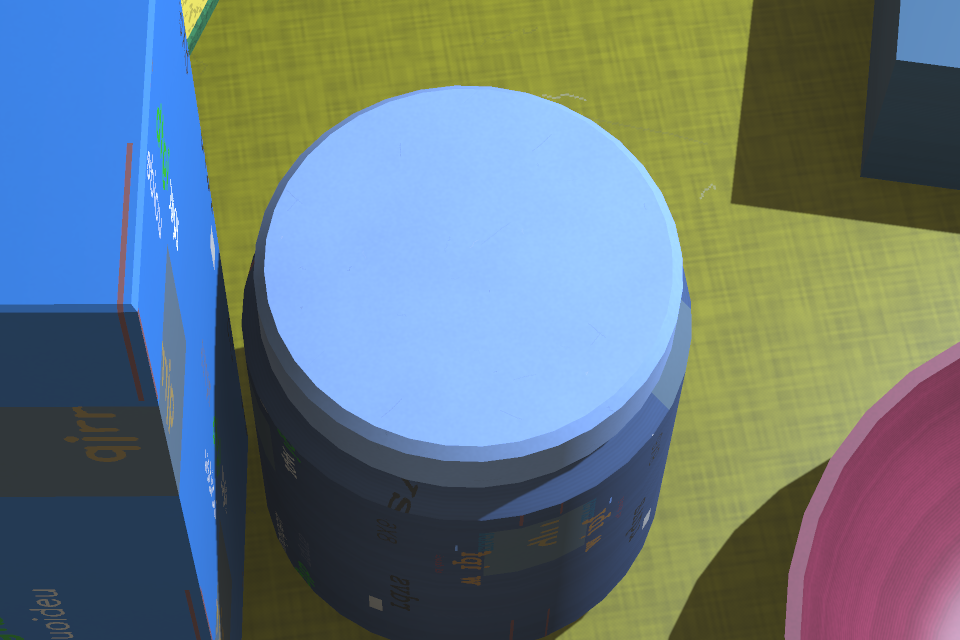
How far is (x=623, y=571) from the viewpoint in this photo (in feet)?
1.62

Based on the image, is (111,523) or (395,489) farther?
(395,489)

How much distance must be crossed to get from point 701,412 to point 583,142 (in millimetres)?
100

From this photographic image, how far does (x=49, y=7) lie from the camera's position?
1.105ft

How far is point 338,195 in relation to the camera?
17.21 inches

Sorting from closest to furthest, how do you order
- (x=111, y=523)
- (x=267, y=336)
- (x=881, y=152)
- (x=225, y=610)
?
(x=111, y=523) → (x=267, y=336) → (x=225, y=610) → (x=881, y=152)

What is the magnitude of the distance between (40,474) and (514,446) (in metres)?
0.09

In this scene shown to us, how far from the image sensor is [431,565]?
1.476 ft

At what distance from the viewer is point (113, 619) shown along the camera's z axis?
41.5 centimetres

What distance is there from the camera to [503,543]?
441 millimetres

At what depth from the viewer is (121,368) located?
1.084ft

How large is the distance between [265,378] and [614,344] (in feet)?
0.21

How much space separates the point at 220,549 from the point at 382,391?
1.97 inches

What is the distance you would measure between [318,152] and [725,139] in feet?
0.47

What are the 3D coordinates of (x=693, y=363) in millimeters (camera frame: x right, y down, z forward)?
(47, 10, 529)

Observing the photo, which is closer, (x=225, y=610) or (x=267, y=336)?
(x=267, y=336)

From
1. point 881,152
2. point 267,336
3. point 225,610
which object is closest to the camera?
point 267,336

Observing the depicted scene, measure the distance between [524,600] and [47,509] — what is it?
0.410ft

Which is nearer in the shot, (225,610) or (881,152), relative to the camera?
(225,610)

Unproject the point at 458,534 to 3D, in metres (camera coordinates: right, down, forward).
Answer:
(-0.004, 0.039, 0.436)

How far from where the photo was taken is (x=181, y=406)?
373 mm

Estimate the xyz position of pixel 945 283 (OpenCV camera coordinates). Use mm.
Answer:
(104, -8, 539)

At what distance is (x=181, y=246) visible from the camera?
37.4 cm
